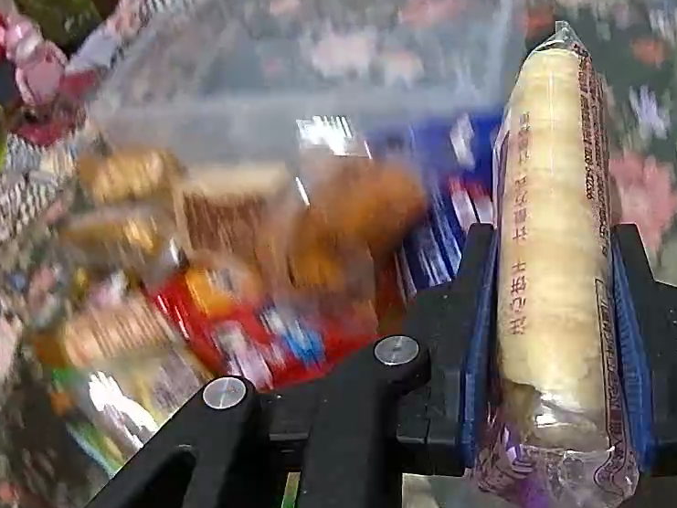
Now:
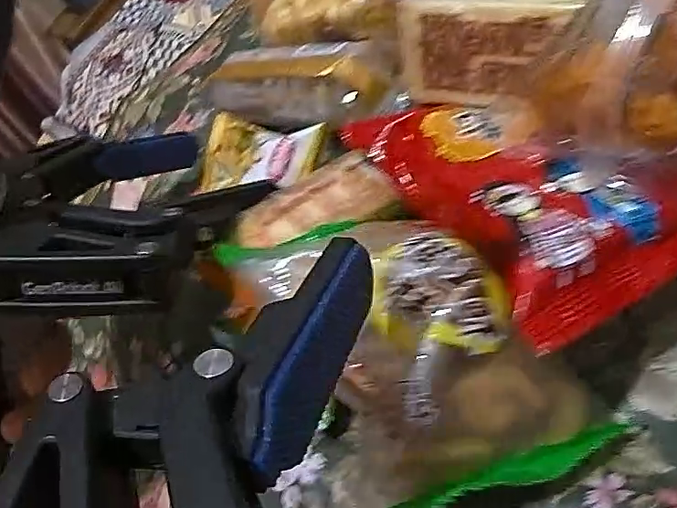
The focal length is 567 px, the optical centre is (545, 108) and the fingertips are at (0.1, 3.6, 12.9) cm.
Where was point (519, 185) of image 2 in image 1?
[236, 324]
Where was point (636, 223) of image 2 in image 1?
[306, 349]
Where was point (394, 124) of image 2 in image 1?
[171, 278]
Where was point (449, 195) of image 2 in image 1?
[197, 331]
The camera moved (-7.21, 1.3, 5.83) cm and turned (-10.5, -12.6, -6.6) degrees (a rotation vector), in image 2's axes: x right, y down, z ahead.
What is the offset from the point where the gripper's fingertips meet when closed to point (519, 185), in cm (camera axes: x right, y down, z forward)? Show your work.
In image 1: (236, 324)
Lens distortion: too large to triangulate
Estimated depth ~ 15.3 cm
Right of the camera = (x - centre x) * depth / focal length = (519 - 545) * 15.3 / 567 = -0.7 cm
Down from the camera = (y - centre y) * depth / focal length = (185 - 108) * 15.3 / 567 = 2.1 cm
Offset = (right, down, depth) - fingertips = (-0.7, 2.1, 15.3) - (0.1, 3.6, 12.9) = (-0.8, -1.5, 2.4) cm
If I closed now, would that point be between the fingertips? no
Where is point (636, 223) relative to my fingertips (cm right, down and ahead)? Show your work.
In image 1: (306, 349)
Lens distortion: too large to triangulate
Estimated depth ~ 13.9 cm
Right of the camera = (x - centre x) * depth / focal length = (636 - 545) * 13.9 / 567 = 2.2 cm
Down from the camera = (y - centre y) * depth / focal length = (223 - 108) * 13.9 / 567 = 2.8 cm
Offset = (right, down, depth) - fingertips = (2.2, 2.8, 13.9) - (0.1, 3.6, 12.9) = (2.1, -0.8, 1.0) cm
If I closed now, would that point be between the fingertips? maybe
